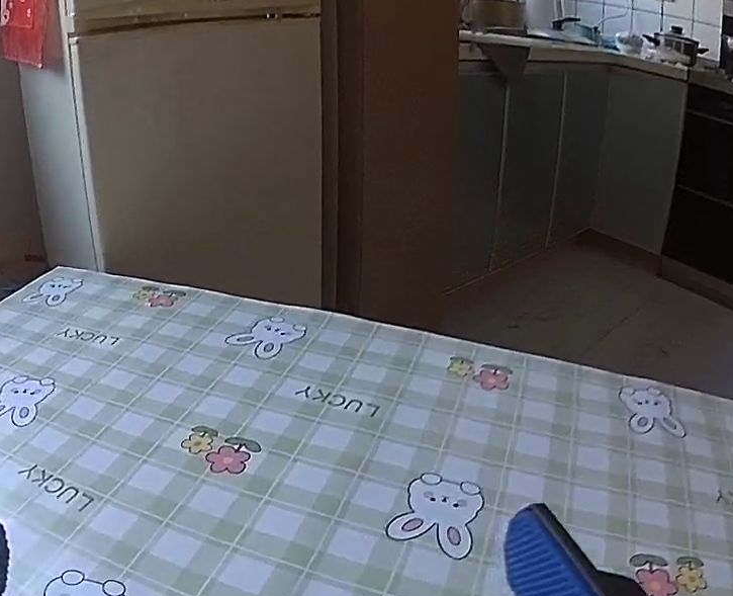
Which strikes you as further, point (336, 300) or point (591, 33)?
point (591, 33)

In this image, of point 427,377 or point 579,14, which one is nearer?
point 427,377

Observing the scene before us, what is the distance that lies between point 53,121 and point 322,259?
621mm

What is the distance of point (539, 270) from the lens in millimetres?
2198

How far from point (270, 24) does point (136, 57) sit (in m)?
0.26

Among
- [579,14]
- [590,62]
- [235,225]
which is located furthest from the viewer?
[579,14]

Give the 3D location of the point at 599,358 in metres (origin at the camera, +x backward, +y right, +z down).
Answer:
(-1.720, 0.681, 0.164)

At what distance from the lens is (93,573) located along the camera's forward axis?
16.88 inches

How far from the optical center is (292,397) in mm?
664

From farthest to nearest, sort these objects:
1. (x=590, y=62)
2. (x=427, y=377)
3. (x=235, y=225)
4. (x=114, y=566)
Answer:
(x=590, y=62), (x=235, y=225), (x=427, y=377), (x=114, y=566)

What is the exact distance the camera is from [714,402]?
69.5cm

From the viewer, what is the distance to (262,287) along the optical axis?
4.013ft

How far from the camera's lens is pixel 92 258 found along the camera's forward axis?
1.01 metres

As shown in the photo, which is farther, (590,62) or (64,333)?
(590,62)

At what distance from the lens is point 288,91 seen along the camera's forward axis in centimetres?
110.0

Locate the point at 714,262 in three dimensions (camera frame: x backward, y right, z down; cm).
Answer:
(-207.2, 131.3, -15.0)

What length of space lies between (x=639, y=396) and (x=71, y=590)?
2.111 feet

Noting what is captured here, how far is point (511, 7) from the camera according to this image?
2.19m

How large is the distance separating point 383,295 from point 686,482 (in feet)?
3.06

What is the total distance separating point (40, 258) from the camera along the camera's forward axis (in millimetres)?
1426

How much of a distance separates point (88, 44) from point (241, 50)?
273mm

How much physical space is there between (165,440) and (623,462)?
18.52 inches

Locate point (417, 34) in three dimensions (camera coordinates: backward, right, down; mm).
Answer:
(-1215, 120, -544)
